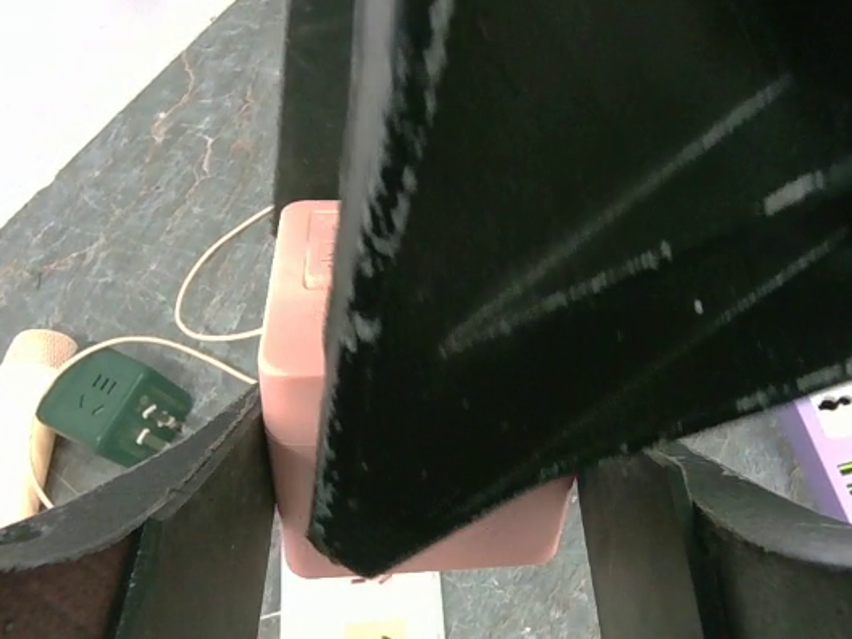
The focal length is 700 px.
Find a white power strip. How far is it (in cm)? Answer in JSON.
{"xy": [362, 628], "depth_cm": 33.9}
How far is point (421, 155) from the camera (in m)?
0.058
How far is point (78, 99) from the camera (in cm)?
59.9
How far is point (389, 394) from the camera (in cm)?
7.3
